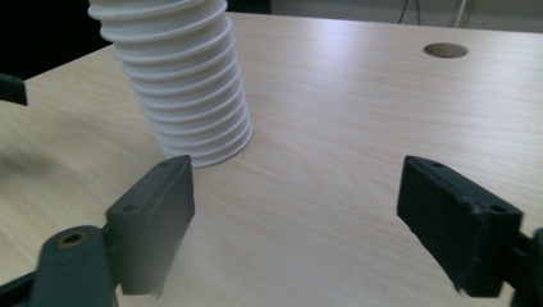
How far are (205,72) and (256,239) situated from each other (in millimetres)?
117

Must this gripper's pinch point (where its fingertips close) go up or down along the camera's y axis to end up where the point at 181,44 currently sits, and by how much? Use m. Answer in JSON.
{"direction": "up", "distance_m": 0.075}

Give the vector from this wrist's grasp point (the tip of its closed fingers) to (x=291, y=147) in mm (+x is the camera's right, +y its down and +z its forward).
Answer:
(9, -11, 130)

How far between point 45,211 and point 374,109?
0.983 ft

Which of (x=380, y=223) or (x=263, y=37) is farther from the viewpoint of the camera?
(x=263, y=37)

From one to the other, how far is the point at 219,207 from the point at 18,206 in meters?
0.173

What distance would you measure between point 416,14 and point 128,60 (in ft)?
5.098

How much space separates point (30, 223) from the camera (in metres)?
0.212

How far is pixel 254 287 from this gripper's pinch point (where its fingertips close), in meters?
0.083

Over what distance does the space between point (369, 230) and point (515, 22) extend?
4.977 ft

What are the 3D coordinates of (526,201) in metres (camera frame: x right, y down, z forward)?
(0.162, 0.031, 0.176)

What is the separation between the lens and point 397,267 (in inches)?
6.07

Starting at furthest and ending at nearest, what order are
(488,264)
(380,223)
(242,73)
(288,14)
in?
(288,14)
(242,73)
(380,223)
(488,264)

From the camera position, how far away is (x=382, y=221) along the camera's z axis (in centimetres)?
17.7

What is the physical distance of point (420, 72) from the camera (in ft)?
1.045

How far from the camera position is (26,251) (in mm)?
193

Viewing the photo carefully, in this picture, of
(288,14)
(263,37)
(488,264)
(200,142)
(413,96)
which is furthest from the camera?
(288,14)

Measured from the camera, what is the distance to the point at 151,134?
283 mm

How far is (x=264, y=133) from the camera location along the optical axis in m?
0.261

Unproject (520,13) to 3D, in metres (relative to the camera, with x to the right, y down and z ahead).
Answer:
(1.033, -0.579, 1.149)

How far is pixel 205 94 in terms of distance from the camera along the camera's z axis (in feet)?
0.652

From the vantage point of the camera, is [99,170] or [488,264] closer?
[488,264]

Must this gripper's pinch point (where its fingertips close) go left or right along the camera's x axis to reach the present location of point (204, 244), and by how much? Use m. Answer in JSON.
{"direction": "left", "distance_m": 0.052}

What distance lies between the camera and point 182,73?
183 mm

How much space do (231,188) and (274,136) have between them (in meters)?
0.070

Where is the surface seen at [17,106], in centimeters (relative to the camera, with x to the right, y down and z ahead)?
(-34.3, -6.3, 37.3)

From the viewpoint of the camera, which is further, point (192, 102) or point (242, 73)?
point (242, 73)
